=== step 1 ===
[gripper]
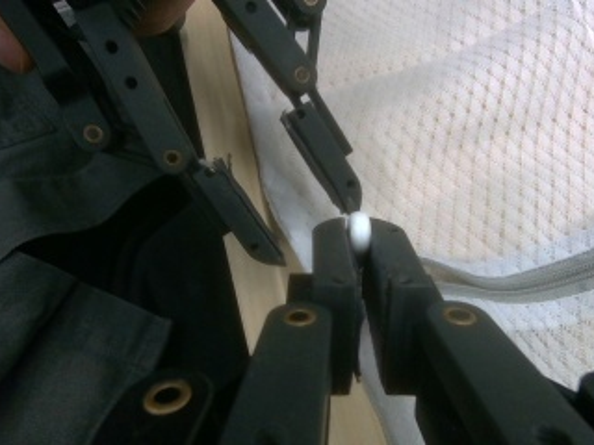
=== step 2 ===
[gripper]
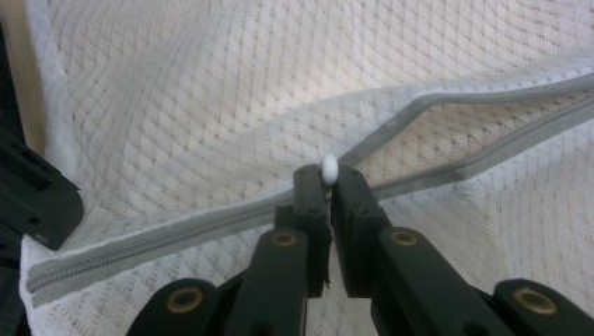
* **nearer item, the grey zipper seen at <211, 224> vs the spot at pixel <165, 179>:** the grey zipper seen at <211, 224>
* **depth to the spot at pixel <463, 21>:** 0.140 m
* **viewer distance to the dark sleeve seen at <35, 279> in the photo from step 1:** 0.187 m
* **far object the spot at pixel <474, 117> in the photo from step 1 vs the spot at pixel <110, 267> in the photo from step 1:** the spot at pixel <110, 267> in the photo from step 1
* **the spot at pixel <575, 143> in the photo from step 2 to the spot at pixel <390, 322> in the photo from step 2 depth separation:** 0.059 m
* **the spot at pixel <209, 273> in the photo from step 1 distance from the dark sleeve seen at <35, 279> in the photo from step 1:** 0.076 m
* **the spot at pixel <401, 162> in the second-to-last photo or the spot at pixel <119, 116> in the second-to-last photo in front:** the spot at pixel <119, 116> in the second-to-last photo
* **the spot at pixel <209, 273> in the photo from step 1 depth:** 0.210 m
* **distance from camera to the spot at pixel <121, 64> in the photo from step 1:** 0.121 m
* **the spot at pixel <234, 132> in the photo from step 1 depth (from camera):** 0.183 m
